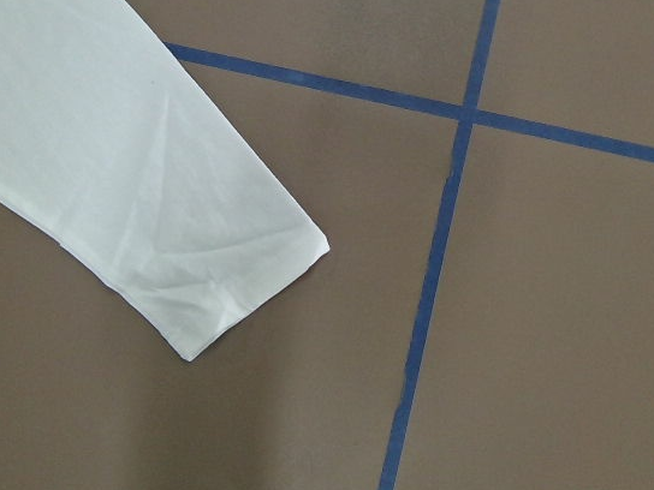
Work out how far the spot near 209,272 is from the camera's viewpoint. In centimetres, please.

37.2 cm.

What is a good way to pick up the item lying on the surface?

Pinch an edge gently and lift slowly

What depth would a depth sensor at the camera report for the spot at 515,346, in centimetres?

37.7 cm.

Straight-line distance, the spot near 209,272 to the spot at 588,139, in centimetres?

27.3 cm.

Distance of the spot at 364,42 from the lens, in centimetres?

38.5 cm.

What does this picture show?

A white, slightly creased piece of soft, thin material lies on a brown surface crossed by blue lines.

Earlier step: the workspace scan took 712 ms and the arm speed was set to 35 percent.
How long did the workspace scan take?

712 ms

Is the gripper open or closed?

Can't tell; no gripper in view

